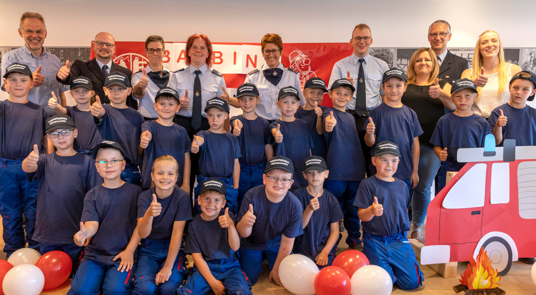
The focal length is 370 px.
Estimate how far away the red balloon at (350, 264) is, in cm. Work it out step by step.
Opposite edges: (332, 265), (369, 263)
True size: about 29.9 cm
Size in pixels = sqrt((369 - 332)^2 + (265 - 263)^2) = 37 px
Distance from the camera = focal length * true size / size in pixels = 370 * 29.9 / 37 = 299.0 cm
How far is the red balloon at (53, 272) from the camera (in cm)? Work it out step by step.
Opposite edges: (49, 251), (60, 285)
True size: about 27.1 cm
Size in pixels = sqrt((60 - 49)^2 + (285 - 251)^2) = 36 px
Distance from the camera = focal length * true size / size in pixels = 370 * 27.1 / 36 = 278.5 cm
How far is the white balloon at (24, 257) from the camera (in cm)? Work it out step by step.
Opposite edges: (7, 258), (41, 256)
True size: about 26.5 cm
Size in pixels = sqrt((41 - 7)^2 + (258 - 256)^2) = 34 px
Distance from the camera = focal length * true size / size in pixels = 370 * 26.5 / 34 = 288.4 cm
